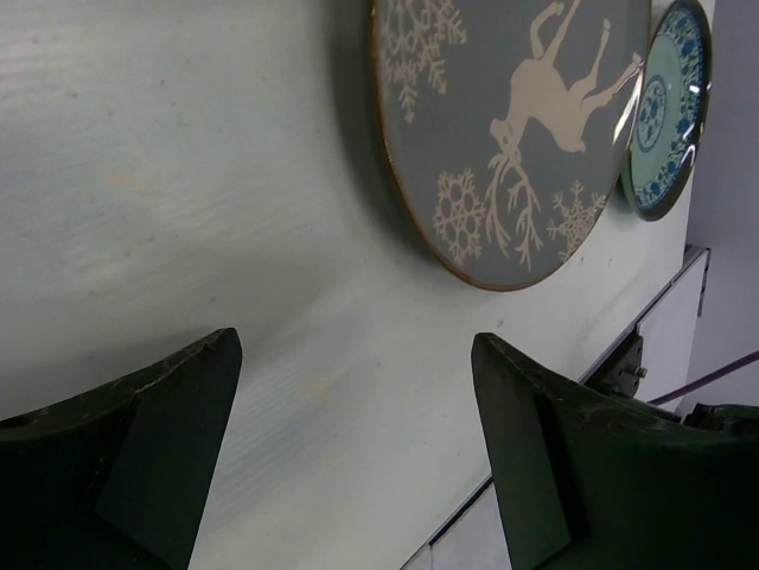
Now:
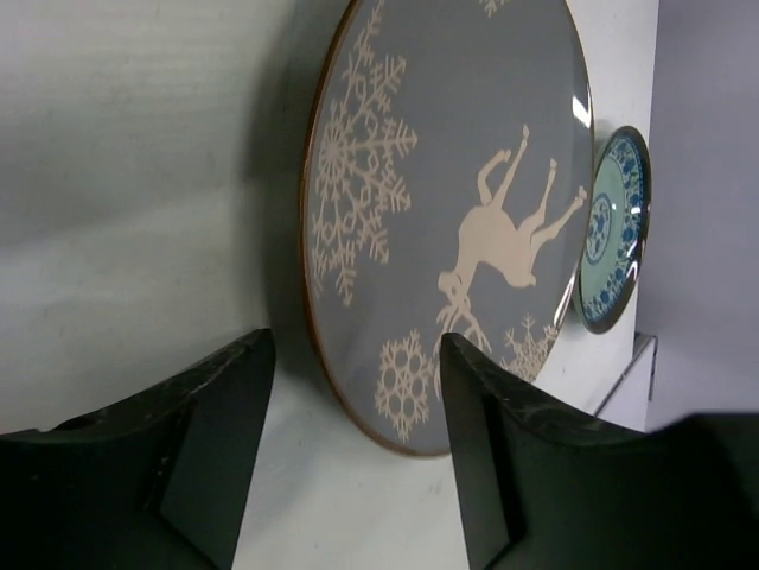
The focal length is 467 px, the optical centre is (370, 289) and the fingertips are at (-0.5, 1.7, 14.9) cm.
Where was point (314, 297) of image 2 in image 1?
[383, 100]
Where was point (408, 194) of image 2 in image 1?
[464, 29]
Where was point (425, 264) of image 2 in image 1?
[478, 106]
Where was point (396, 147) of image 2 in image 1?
out of view
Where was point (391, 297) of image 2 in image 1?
[448, 130]
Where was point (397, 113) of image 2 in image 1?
out of view
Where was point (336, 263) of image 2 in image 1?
[399, 77]
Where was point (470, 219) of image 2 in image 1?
[521, 70]
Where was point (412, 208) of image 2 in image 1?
[467, 44]
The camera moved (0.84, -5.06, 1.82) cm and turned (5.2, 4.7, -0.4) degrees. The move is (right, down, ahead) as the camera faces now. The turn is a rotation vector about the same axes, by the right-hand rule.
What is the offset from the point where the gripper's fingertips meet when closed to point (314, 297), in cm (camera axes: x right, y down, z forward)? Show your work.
Same point in image 1: (383, 100)
Lens distortion: small
Corrected for the turn = (383, 100) rotated by (-5.2, -4.7, 0.4) degrees = (346, 148)
Shift in y = 148 - 297 = -149 px
Pixels from centre = 148 - 289 = -141 px
Depth = (focal length * move down - pixels from centre * move ahead) / shift = (467 * (-5.06) - (-141) * 1.82) / (-149) = (-2363.02 - (-256.62)) / (-149) = -2106.4 / (-149) = 14.1 cm
Right of the camera = (x - centre x) * depth / focal length = (314 - 370) * 14.1 / 467 = -1.7 cm
Down from the camera = (y - centre y) * depth / focal length = (297 - 289) * 14.1 / 467 = 0.2 cm
Offset = (right, down, depth) - fingertips = (-1.7, 0.2, 14.1) - (-0.5, 1.7, 14.9) = (-1.2, -1.5, -0.8) cm
If I closed now, would that point be between the fingertips? maybe
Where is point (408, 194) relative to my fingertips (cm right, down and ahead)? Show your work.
Same point in image 1: (464, 29)
Lens distortion: small
Corrected for the turn = (464, 29) rotated by (-5.2, -4.7, 0.4) degrees = (423, 85)
Shift in y = 85 - 194 = -109 px
Pixels from centre = 85 - 289 = -204 px
Depth = (focal length * move down - pixels from centre * move ahead) / shift = (467 * (-5.06) - (-204) * 1.82) / (-109) = (-2363.02 - (-371.28)) / (-109) = -1991.74 / (-109) = 18.3 cm
Right of the camera = (x - centre x) * depth / focal length = (408 - 370) * 18.3 / 467 = 1.5 cm
Down from the camera = (y - centre y) * depth / focal length = (194 - 289) * 18.3 / 467 = -3.7 cm
Offset = (right, down, depth) - fingertips = (1.5, -3.7, 18.3) - (-0.5, 1.7, 14.9) = (2.0, -5.4, 3.4) cm
If I closed now, would that point be between the fingertips? no
